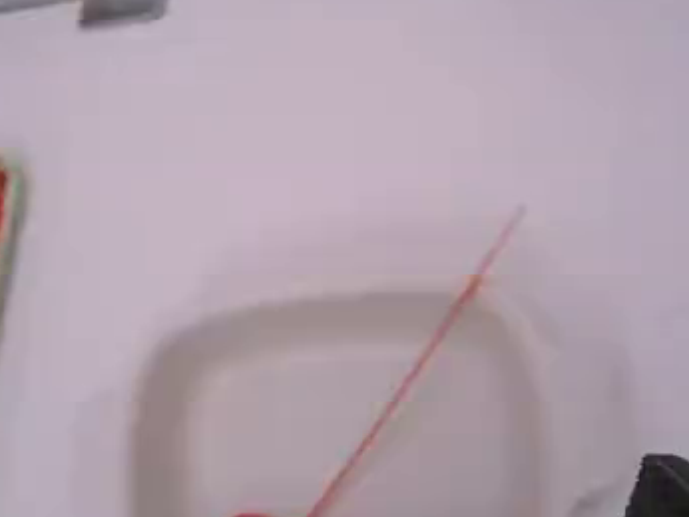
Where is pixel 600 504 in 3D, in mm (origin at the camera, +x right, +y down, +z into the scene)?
(109, 105, 347)

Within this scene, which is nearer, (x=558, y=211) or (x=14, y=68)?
(x=558, y=211)

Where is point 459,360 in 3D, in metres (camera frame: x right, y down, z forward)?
(0.054, 0.049, 0.380)

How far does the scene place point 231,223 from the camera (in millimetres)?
440

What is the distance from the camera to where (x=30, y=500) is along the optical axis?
395mm

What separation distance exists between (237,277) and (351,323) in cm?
7.6

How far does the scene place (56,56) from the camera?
522mm

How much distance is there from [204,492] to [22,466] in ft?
0.341

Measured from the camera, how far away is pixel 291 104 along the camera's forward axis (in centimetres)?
46.7

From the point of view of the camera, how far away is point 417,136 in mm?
441

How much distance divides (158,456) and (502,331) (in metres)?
0.171

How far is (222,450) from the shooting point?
1.262ft

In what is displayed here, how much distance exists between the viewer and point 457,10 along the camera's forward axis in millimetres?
471

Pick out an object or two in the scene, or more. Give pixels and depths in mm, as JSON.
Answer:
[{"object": "dish", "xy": [142, 470], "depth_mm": 359}]

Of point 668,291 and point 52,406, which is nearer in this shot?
point 668,291

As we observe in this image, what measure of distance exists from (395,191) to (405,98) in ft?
0.202

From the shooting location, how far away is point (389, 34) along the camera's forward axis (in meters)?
0.474

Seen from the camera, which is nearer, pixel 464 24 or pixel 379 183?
pixel 379 183
